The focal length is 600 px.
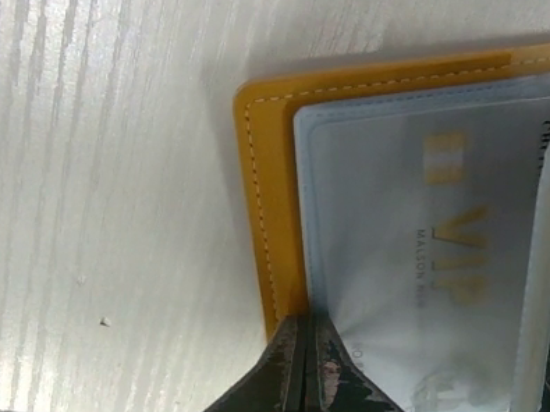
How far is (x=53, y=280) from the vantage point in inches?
5.59

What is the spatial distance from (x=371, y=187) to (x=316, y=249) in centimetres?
2.0

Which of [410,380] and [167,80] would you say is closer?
[167,80]

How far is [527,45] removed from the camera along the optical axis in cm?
12.9

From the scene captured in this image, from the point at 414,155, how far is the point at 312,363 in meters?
0.057

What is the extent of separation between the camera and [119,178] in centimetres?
13.4

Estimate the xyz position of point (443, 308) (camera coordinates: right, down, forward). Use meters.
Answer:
(0.044, 0.027, 0.154)

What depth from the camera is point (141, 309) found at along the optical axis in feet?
0.481

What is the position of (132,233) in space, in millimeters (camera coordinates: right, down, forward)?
(-32, 6, 139)

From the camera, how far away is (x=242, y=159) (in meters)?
0.134

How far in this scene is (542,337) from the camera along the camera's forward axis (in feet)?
0.494

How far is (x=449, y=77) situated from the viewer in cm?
13.0

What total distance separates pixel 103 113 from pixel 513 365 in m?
0.125

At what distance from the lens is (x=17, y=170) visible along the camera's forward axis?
0.131 m

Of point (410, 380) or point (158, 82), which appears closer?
point (158, 82)

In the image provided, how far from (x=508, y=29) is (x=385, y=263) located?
0.060m

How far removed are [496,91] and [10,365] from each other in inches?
5.21

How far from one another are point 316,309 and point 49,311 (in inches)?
2.53

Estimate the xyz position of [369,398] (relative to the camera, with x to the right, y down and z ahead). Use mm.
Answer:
(14, 29, 88)

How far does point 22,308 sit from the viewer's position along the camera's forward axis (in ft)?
0.473

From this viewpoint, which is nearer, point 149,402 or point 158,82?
point 158,82
